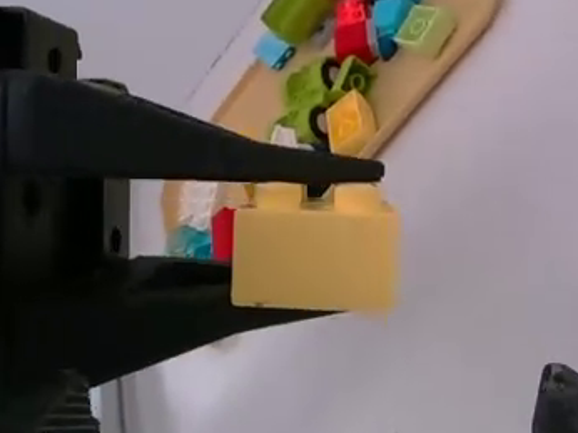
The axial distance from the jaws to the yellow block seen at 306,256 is 4 cm.
